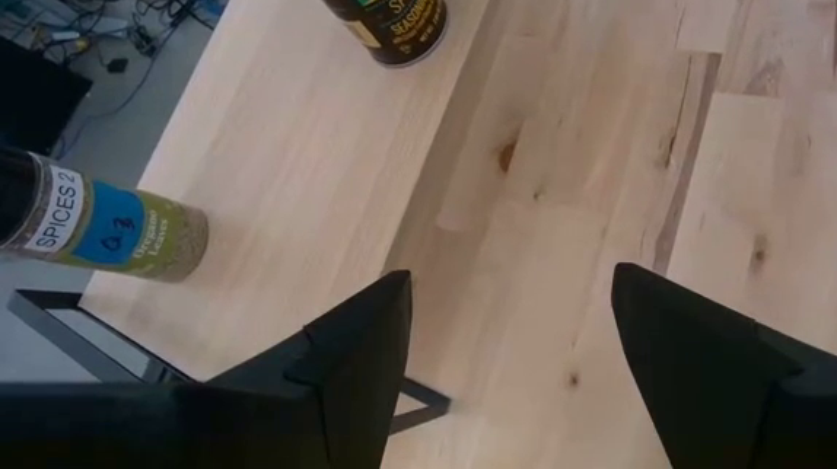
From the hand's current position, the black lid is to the left.
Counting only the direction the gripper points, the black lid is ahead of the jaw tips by 8.8 cm.
